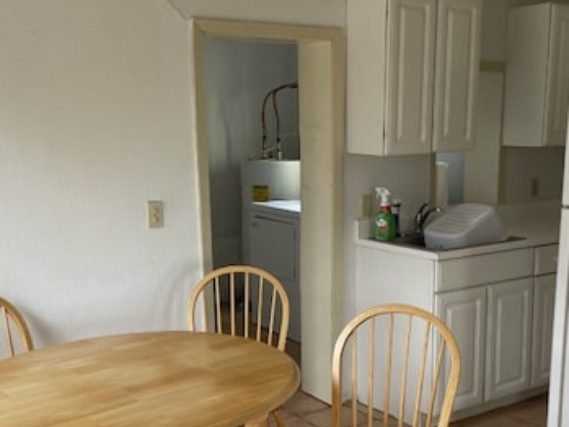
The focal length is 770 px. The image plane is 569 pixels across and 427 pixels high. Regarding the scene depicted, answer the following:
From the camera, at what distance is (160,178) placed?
323 centimetres

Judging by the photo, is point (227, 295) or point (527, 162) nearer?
point (527, 162)

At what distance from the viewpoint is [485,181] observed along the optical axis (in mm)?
4349

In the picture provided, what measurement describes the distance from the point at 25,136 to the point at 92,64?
37 centimetres

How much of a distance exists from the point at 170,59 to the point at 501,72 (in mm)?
1950

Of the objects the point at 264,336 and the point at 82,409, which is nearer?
the point at 82,409

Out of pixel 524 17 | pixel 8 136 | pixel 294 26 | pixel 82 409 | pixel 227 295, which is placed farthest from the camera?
pixel 227 295

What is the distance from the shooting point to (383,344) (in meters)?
3.67

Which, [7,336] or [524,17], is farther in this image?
[524,17]

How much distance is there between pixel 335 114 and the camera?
369 centimetres

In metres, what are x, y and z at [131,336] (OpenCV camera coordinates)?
(-0.55, 0.45, 2.77)

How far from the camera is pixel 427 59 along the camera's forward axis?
3620 millimetres

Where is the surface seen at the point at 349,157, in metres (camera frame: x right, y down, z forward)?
(0.32, -0.27, 3.78)

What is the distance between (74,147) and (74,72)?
279mm

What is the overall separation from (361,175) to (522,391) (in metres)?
1.39

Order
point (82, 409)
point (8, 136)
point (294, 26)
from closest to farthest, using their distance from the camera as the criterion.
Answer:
point (82, 409) → point (8, 136) → point (294, 26)

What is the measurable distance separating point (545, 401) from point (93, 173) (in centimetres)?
252

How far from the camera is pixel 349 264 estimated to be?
384cm

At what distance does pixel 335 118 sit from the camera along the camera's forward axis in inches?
145

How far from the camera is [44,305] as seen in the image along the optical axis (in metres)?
3.01

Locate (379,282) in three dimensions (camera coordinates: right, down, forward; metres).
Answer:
(0.46, 0.34, 3.73)

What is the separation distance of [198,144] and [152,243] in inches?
18.1

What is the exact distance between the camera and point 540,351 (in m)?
3.82
